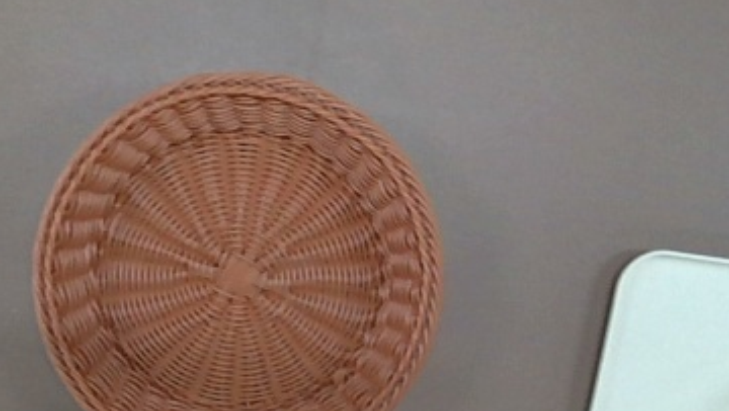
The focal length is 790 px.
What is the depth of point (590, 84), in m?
0.596
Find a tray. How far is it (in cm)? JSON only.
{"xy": [701, 326], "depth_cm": 62.9}
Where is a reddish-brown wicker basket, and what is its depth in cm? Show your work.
Location: (237, 256)
Edge pixels: (35, 274), (440, 274)
Size in pixels = 440 - 35 = 405 px
True size: about 28.8 cm
Depth = focal length * true size / size in pixels = 790 * 28.8 / 405 = 56.2 cm
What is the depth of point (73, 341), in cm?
58.0
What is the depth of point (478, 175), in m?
0.606
